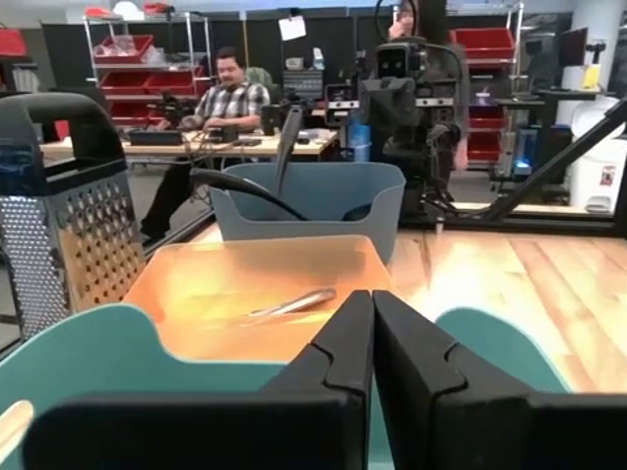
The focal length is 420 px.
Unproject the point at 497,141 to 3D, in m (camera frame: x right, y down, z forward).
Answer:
(1.621, -0.824, 3.652)

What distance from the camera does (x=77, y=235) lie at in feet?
1.203

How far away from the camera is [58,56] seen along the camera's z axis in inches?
187.27

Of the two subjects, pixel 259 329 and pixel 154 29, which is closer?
pixel 259 329

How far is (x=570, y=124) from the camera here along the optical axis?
3.470 meters

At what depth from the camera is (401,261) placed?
0.624 metres

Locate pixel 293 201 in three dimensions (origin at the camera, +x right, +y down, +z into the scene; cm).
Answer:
(-3.4, -5.8, 73.8)

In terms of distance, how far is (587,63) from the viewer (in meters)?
3.377

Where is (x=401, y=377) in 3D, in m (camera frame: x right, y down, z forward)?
(0.016, 0.025, 0.073)

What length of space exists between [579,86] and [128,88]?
434.3 centimetres

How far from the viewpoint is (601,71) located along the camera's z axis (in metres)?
3.435

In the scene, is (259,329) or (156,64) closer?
(259,329)

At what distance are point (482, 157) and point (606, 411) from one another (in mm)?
4027

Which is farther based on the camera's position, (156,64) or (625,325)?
(156,64)

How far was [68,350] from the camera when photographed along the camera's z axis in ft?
0.833

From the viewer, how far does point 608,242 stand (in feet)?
2.209

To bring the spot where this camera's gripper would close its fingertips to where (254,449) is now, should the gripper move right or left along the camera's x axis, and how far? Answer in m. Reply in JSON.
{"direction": "left", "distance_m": 0.021}

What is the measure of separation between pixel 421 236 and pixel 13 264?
22.35 inches

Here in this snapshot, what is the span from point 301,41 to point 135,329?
4230 millimetres

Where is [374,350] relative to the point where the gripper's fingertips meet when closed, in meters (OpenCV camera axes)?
(-0.003, 0.004, -0.021)

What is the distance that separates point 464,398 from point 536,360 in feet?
0.629

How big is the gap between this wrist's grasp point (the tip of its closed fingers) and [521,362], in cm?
15.8

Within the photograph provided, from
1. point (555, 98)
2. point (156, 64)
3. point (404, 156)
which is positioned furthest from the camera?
point (156, 64)

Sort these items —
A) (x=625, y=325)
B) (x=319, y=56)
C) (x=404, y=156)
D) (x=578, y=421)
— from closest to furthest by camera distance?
(x=578, y=421) → (x=625, y=325) → (x=404, y=156) → (x=319, y=56)

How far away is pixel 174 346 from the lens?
1.412 feet

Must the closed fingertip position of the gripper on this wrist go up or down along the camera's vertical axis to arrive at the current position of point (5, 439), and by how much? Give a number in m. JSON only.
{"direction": "down", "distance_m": 0.083}

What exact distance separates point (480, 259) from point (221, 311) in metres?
0.384
